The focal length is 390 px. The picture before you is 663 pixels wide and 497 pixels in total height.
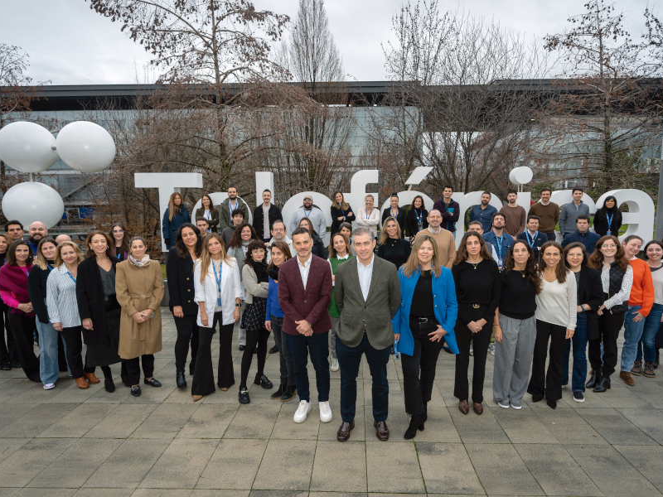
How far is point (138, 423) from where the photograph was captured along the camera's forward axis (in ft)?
13.4

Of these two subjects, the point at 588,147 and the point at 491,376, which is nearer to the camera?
the point at 491,376

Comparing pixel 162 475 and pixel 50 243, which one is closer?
pixel 162 475

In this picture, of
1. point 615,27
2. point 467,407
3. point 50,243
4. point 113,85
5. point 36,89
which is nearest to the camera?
point 467,407

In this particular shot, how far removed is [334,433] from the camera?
3774 millimetres

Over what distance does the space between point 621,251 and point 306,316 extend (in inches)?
147

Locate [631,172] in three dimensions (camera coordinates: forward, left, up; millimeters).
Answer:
(12431, -9949, 2510)

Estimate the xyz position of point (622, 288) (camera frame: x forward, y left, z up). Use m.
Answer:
(4.25, -3.30, -0.45)

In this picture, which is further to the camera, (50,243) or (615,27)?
(615,27)

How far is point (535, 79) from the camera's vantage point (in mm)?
11510

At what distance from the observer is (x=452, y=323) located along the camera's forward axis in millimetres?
3615

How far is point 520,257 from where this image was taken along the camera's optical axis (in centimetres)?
395

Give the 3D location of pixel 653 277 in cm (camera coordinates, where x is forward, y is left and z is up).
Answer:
(477, -410, -36)

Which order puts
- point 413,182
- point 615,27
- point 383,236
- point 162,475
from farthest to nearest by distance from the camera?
point 615,27
point 413,182
point 383,236
point 162,475

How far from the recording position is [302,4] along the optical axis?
15.1 meters

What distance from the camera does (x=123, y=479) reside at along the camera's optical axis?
3.21 meters

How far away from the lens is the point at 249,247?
4613mm

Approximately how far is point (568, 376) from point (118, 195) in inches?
655

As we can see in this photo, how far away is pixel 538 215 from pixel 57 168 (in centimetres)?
2779

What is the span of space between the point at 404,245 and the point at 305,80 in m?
12.0

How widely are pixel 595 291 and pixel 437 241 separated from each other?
2.24 meters

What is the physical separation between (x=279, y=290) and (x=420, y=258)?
139 cm

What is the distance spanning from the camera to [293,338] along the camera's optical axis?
12.8ft
